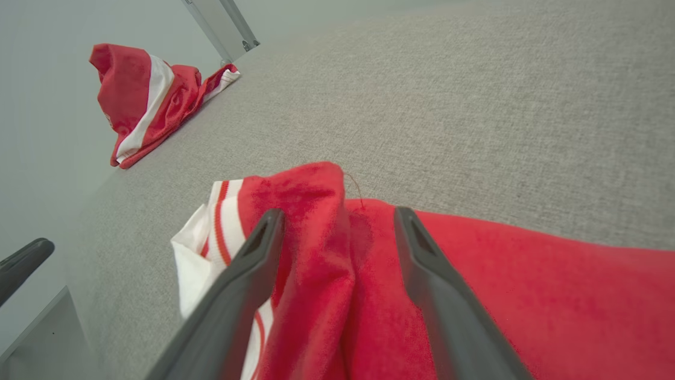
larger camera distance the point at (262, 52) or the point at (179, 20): The point at (179, 20).
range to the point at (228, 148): 11.4 inches.
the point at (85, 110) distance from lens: 30.7 inches.
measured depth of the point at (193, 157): 12.4 inches.
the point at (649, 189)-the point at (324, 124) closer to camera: The point at (649, 189).
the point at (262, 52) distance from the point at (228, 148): 10.3 inches.
